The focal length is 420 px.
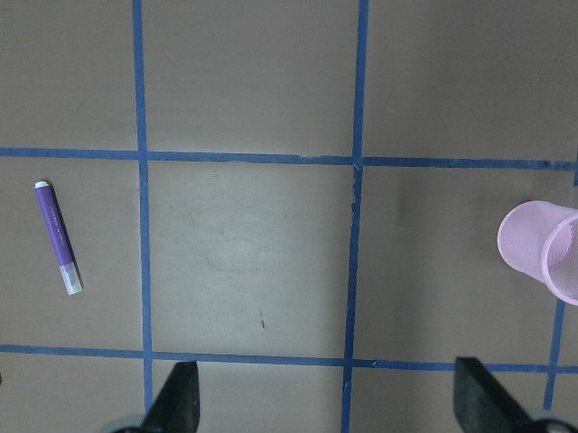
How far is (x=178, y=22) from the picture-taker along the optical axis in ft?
1.469

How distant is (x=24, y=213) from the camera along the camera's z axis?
19.13 inches

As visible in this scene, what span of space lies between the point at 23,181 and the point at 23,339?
0.194 meters

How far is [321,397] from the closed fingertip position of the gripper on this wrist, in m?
0.383

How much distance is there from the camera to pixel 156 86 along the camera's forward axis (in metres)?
0.459

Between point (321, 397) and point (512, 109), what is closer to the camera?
point (512, 109)

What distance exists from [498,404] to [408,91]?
0.390 metres

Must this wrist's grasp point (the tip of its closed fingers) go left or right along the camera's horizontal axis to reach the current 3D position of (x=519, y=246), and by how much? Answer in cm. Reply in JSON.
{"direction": "right", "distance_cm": 21.2}

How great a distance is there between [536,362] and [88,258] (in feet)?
1.776

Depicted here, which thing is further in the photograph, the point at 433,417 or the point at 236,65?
the point at 433,417

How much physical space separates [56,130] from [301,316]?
0.350 meters

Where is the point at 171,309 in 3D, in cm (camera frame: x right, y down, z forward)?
(-14.3, 10.9, 49.8)

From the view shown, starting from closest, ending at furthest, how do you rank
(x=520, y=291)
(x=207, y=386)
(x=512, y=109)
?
(x=512, y=109) → (x=520, y=291) → (x=207, y=386)

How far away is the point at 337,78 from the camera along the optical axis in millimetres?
451

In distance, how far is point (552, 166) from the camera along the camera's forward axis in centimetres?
45.7

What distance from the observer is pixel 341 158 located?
0.463 meters

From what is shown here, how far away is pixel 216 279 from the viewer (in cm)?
49.0

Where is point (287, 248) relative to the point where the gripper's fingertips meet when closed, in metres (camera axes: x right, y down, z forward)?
(-0.017, -0.023, 0.321)

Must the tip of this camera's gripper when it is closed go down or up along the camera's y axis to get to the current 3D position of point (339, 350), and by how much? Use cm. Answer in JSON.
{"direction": "down", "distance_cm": 10.0}

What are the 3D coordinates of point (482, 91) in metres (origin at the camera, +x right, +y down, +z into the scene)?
(0.205, -0.136, 0.448)

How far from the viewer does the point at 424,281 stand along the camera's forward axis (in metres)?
0.481

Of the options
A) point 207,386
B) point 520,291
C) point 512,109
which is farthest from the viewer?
point 207,386

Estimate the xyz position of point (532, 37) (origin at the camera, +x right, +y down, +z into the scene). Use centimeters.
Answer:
(25.3, -19.0, 43.8)

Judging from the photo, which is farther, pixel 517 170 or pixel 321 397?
pixel 321 397

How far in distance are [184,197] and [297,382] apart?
258 mm

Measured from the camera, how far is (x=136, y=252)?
48.8cm

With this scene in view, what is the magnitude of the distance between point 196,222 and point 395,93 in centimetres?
26.2
